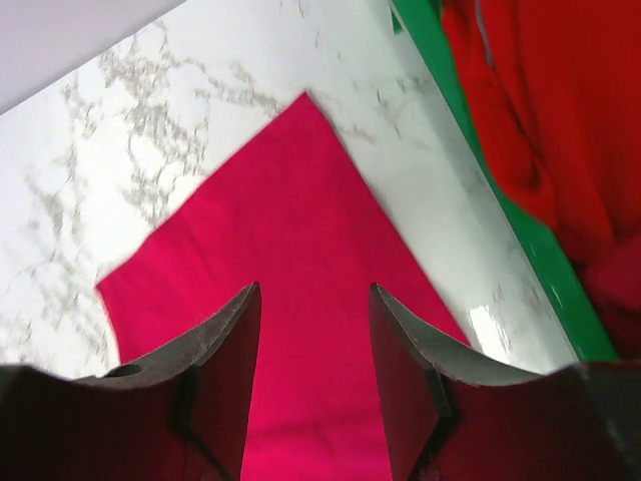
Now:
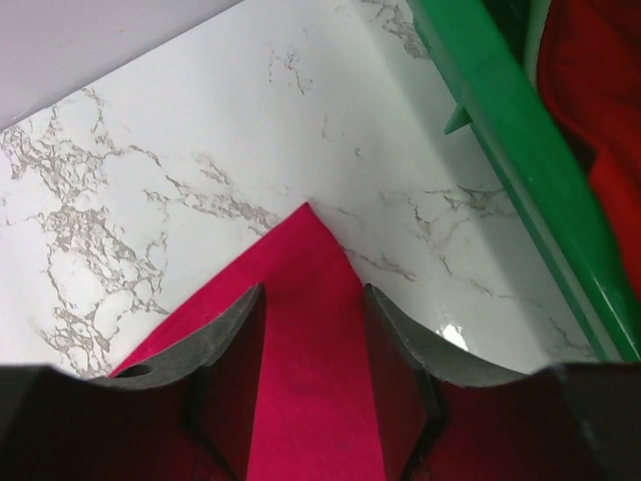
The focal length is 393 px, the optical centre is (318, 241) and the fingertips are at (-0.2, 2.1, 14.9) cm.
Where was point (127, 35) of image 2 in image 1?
out of view
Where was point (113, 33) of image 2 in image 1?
out of view
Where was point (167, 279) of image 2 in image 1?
[208, 151]
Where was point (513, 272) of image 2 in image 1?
[444, 135]
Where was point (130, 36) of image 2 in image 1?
out of view
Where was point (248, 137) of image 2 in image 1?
[265, 50]
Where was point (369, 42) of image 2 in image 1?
out of view
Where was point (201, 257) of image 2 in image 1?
[231, 134]
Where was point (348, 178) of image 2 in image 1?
[331, 74]
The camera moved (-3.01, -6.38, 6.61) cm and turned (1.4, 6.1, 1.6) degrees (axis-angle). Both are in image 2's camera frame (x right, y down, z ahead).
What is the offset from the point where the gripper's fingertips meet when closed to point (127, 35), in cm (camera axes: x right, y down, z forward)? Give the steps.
In image 1: out of view, so can't triangulate
Depth by eye ~ 15.8 cm
Right of the camera ~ -7.8 cm
Down from the camera ~ -8.4 cm
From the fingertips = (right, down, depth) - fingertips = (-7.8, -8.4, 15.8) - (-0.2, 2.1, 14.9) = (-7.6, -10.5, 0.9) cm
If I closed now, would that point be between the fingertips? no
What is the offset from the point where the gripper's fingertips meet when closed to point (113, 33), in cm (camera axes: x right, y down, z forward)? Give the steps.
In image 1: out of view, so can't triangulate
Depth by eye ~ 15.4 cm
Right of the camera ~ -8.2 cm
Down from the camera ~ -8.3 cm
From the fingertips = (right, down, depth) - fingertips = (-8.2, -8.3, 15.4) - (-0.2, 2.1, 14.9) = (-8.0, -10.4, 0.5) cm
If I closed now, would that point be between the fingertips? no
